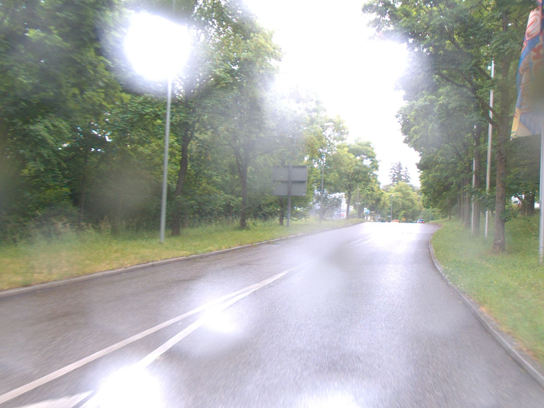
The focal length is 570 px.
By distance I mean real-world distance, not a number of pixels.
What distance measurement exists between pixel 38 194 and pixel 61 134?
888 centimetres

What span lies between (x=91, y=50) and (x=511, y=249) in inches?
482

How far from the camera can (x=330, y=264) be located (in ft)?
51.6

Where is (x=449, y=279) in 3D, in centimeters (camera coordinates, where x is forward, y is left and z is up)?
(1200, -371, -150)

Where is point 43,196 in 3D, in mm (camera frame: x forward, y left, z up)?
(29014, 11536, 350)

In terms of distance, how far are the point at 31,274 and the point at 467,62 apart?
38.9 ft

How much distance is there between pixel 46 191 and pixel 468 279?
73.4ft

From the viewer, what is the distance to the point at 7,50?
10.9m

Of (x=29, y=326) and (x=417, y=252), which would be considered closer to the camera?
(x=29, y=326)

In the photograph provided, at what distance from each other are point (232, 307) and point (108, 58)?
372 inches

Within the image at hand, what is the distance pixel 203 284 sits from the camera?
11.1 meters

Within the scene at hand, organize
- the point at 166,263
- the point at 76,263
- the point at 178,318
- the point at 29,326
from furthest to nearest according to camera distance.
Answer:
the point at 166,263
the point at 76,263
the point at 178,318
the point at 29,326

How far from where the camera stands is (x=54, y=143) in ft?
63.0

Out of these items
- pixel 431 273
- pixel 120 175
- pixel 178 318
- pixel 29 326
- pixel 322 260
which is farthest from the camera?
pixel 120 175

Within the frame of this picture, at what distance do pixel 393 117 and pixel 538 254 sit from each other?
2512 cm

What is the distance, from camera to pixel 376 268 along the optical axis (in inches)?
570

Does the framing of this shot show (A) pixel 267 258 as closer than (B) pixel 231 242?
Yes

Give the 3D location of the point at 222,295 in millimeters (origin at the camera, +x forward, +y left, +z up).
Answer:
(9686, 836, -1462)

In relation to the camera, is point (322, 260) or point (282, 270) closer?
point (282, 270)

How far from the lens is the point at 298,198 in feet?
149

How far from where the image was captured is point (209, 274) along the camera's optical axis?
13.0 m

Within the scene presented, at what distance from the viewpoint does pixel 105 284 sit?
1122cm

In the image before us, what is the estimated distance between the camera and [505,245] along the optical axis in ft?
54.5
